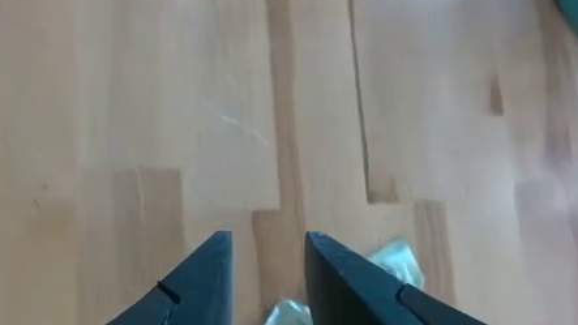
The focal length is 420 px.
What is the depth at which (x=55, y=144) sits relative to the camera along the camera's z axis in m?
0.164

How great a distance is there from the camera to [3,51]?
16.2cm

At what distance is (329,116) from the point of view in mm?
209

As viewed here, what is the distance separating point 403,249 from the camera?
0.681 ft

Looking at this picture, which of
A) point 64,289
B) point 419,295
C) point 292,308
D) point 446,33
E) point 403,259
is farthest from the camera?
point 446,33

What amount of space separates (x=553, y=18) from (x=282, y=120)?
18.2cm

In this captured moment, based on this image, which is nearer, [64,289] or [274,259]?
[64,289]

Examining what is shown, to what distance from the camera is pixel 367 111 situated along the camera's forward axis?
21.6cm

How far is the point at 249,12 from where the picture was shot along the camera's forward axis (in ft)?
0.667

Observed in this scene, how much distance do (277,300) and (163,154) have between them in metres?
0.080

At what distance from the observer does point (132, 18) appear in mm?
183

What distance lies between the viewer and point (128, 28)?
182mm

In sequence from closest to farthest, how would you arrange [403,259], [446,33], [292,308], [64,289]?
[64,289] < [292,308] < [403,259] < [446,33]

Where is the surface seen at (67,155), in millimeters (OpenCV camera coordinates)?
(-91, -3, 164)

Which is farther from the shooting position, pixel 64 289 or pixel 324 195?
pixel 324 195

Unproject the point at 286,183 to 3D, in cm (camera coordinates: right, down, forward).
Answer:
(-0.2, 1.0, 19.5)

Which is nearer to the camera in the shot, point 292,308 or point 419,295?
point 419,295

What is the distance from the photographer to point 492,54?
249 millimetres

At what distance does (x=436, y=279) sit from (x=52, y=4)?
216 mm

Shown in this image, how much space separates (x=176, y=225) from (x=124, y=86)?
0.063m

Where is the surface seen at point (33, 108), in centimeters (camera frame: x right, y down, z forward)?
(-10.4, -2.2, 16.3)

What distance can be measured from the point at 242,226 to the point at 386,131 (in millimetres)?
87

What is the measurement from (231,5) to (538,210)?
192 millimetres
